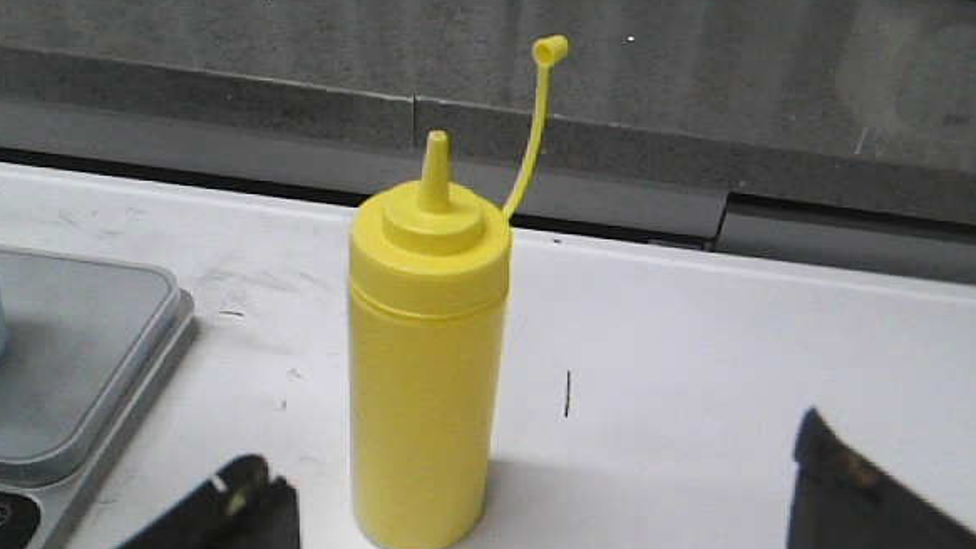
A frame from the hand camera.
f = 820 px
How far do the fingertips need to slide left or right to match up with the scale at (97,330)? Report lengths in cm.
left: 22.3

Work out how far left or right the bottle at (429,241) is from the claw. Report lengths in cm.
left: 3.7

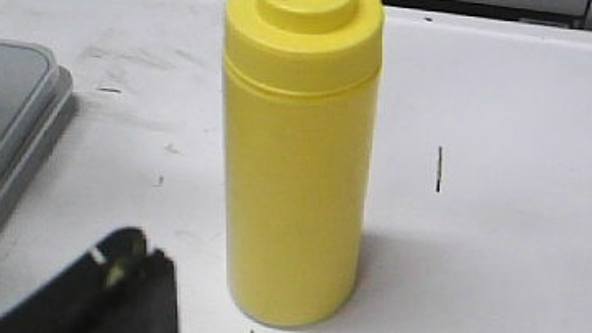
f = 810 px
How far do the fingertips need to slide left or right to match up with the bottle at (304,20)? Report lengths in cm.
left: 3.7

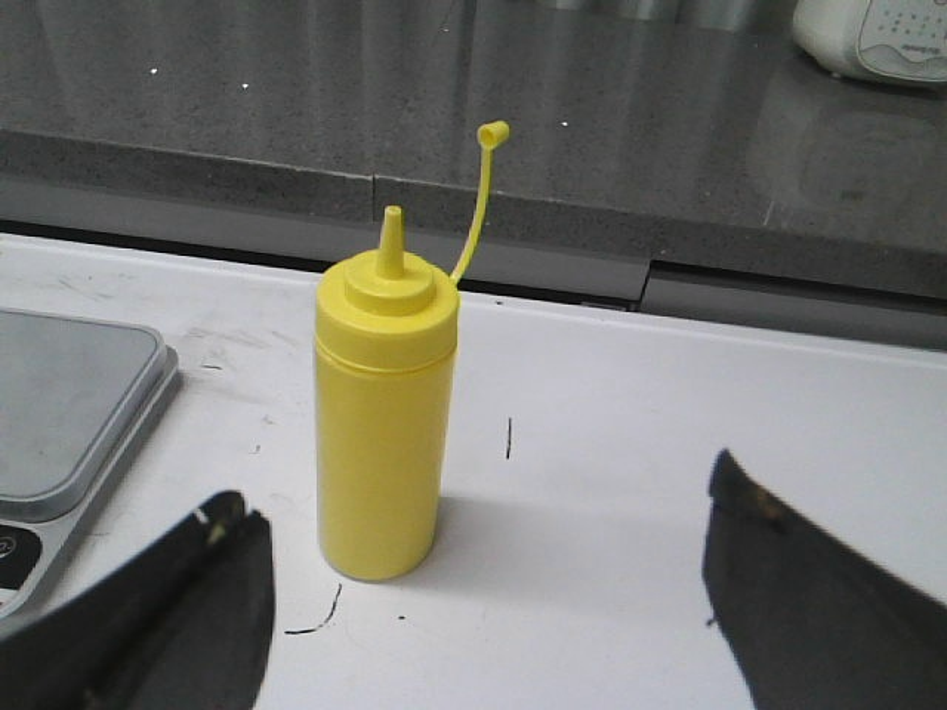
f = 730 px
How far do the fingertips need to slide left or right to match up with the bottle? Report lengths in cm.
left: 3.7

